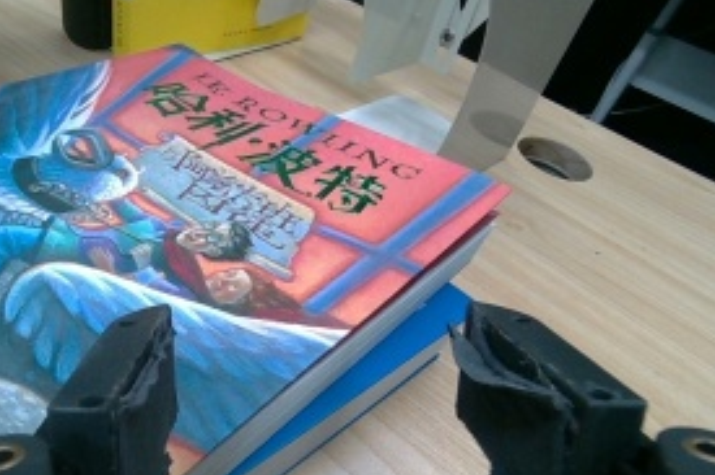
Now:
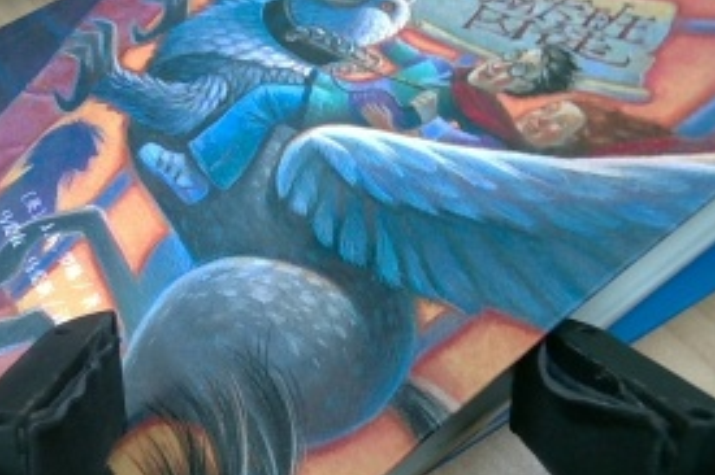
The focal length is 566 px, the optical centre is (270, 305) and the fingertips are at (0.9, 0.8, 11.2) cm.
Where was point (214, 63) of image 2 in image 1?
out of view
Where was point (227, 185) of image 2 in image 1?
out of view
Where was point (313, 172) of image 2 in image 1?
[40, 301]
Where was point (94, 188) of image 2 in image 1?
out of view
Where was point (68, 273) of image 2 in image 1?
out of view
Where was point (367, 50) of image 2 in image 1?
[100, 205]
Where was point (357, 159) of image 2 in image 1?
[80, 293]
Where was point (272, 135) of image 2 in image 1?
[6, 267]
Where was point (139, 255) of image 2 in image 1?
out of view
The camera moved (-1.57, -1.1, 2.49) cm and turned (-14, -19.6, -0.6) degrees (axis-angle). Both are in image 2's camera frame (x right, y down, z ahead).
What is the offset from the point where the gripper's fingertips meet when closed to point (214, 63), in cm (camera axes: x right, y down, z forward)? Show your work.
Match in image 1: out of view, so can't triangulate
Depth: about 14.6 cm
Right of the camera = (x - centre x) * depth / focal length = (214 - 270) * 14.6 / 566 = -1.4 cm
Down from the camera = (y - centre y) * depth / focal length = (63 - 305) * 14.6 / 566 = -6.2 cm
Offset = (right, down, depth) - fingertips = (-1.4, -6.2, 14.6) - (0.9, 0.8, 11.2) = (-2.3, -7.0, 3.4) cm
Between the fingers? no
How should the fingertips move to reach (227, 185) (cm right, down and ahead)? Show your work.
Match in image 1: out of view, so can't triangulate
Depth: about 12.6 cm
Right of the camera = (x - centre x) * depth / focal length = (227 - 270) * 12.6 / 566 = -1.0 cm
Down from the camera = (y - centre y) * depth / focal length = (185 - 305) * 12.6 / 566 = -2.7 cm
Offset = (right, down, depth) - fingertips = (-1.0, -2.7, 12.6) - (0.9, 0.8, 11.2) = (-1.9, -3.5, 1.4) cm
Between the fingers? no
